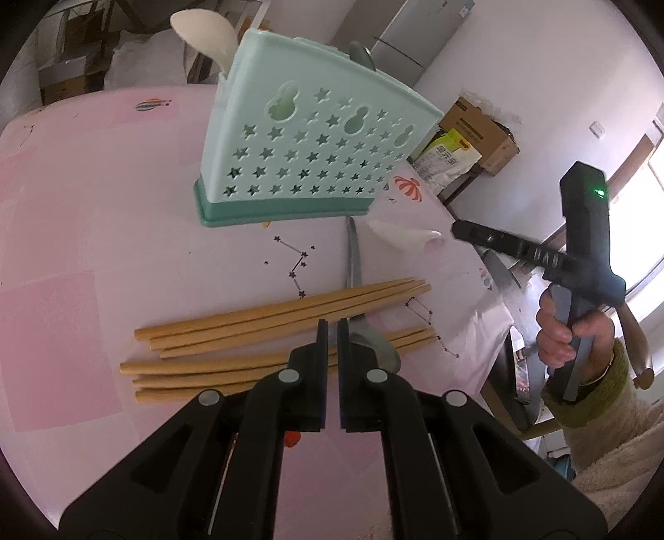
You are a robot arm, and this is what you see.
nearer the camera, pixel (405, 58) or the mint green utensil holder at (307, 153): the mint green utensil holder at (307, 153)
estimated depth of the metal utensil at (361, 54): 0.14 m
estimated 3D distance, the cardboard box at (481, 128) to the metal spoon at (354, 266): 1.59 m
camera range to pixel (213, 255): 0.17 m
the cardboard box at (481, 128) or pixel (402, 70) farther away: pixel (402, 70)
the metal spoon at (354, 266) z-depth: 0.23 m
pixel (375, 340) depth value: 0.18 m
estimated 3D distance, the metal utensil at (361, 54) to the mint green utensil holder at (307, 153): 0.09 m
